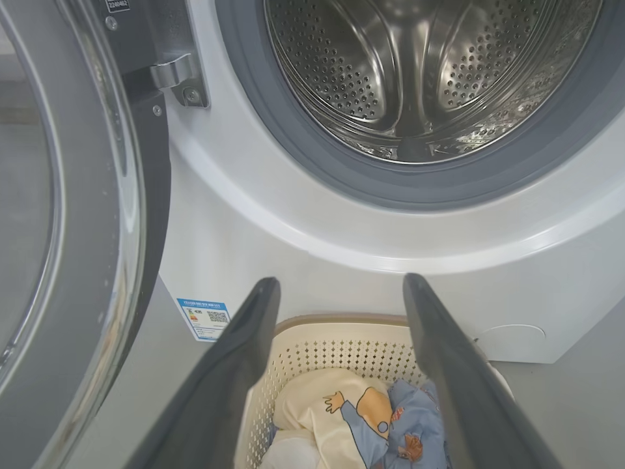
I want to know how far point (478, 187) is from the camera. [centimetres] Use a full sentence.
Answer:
The range from the camera to point (478, 187) is 28.6 centimetres.
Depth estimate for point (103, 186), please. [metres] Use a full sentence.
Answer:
Point (103, 186) appears at a camera distance of 0.131 metres.
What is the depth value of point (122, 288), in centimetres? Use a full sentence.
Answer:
In this image, the depth of point (122, 288) is roughly 13.7 centimetres.
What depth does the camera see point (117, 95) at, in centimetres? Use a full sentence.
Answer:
From where the picture was taken, point (117, 95) is about 10.7 centimetres away.
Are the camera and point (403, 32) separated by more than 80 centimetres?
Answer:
no
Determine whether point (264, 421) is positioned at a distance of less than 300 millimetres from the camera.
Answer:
no
